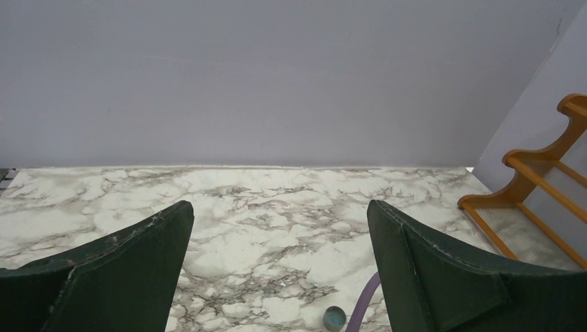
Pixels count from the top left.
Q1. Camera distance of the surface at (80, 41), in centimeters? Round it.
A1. 49

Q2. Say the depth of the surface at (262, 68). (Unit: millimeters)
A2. 585

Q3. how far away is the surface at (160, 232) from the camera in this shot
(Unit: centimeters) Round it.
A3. 11

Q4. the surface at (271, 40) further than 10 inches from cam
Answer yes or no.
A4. Yes

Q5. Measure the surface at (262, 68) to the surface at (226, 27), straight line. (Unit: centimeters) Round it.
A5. 10

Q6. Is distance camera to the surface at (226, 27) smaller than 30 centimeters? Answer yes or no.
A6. No

